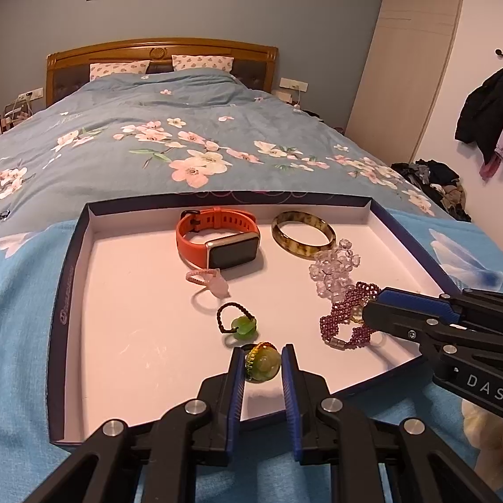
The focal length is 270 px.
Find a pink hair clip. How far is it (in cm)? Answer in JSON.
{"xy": [208, 277], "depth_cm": 18.3}
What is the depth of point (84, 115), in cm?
64.4
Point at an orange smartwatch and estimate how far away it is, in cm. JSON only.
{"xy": [227, 252], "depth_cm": 19.0}
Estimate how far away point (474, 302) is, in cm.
13.8
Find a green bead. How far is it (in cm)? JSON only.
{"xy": [266, 361], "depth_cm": 11.9}
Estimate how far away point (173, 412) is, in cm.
7.6
